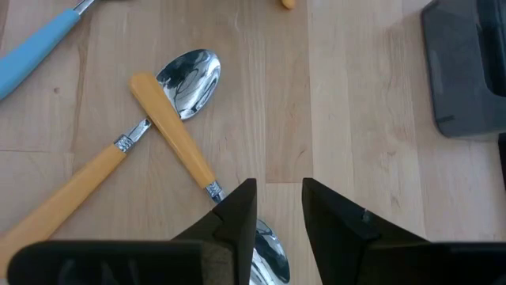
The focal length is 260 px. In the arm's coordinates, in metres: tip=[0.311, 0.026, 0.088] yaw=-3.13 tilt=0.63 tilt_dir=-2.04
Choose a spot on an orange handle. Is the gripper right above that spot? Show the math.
Orange handle: at (145, 86)
Where the gripper would land: (228, 189)
Error right in the image ≈ -0.066 m
Error up in the image ≈ 0.072 m
Image right, in the arm's axes = (cos(yaw), sin(yaw)) = (cos(-3.13), sin(-3.13)) = (-1.000, -0.012)
Image up, in the arm's axes = (-sin(yaw), cos(yaw)) = (0.012, -1.000)
Move = error right × image right + error up × image up = -0.066 × (-1.000, -0.012) + 0.072 × (0.012, -1.000) = (0.067, -0.071) m
Target = tip + move = (0.311, 0.026) + (0.067, -0.071) = (0.378, -0.045) m
Length of the move = √(0.067² + (-0.071)²) = 0.098 m
Lined up (within 0.02 m)? 0.098 ≥ 0.02, so no
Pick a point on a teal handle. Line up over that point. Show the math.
Teal handle: at (25, 56)
Where the gripper would land: (228, 189)
Error right in the image ≈ -0.138 m
Error up in the image ≈ 0.083 m
Image right, in the arm's axes = (cos(yaw), sin(yaw)) = (cos(-3.13), sin(-3.13)) = (-1.000, -0.012)
Image up, in the arm's axes = (-sin(yaw), cos(yaw)) = (0.012, -1.000)
Move = error right × image right + error up × image up = -0.138 × (-1.000, -0.012) + 0.083 × (0.012, -1.000) = (0.139, -0.081) m
Target = tip + move = (0.311, 0.026) + (0.139, -0.081) = (0.450, -0.055) m
Length of the move = √(0.139² + (-0.081)²) = 0.161 m
Already lined up (within 0.02 m)? 0.161 ≥ 0.02, so no
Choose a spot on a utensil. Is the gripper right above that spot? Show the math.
Utensil: at (269, 262)
Where the gripper would land: (228, 189)
Error right in the image ≈ 0.028 m
Error up in the image ≈ -0.051 m
Image right, in the arm's axes = (cos(yaw), sin(yaw)) = (cos(-3.13), sin(-3.13)) = (-1.000, -0.012)
Image up, in the arm's axes = (-sin(yaw), cos(yaw)) = (0.012, -1.000)
Move = error right × image right + error up × image up = 0.028 × (-1.000, -0.012) + (-0.051) × (0.012, -1.000) = (-0.029, 0.051) m
Target = tip + move = (0.311, 0.026) + (-0.029, 0.051) = (0.282, 0.077) m
Length of the move = √((-0.029)² + 0.051²) = 0.059 m
Lined up (within 0.02 m)? 0.059 ≥ 0.02, so no
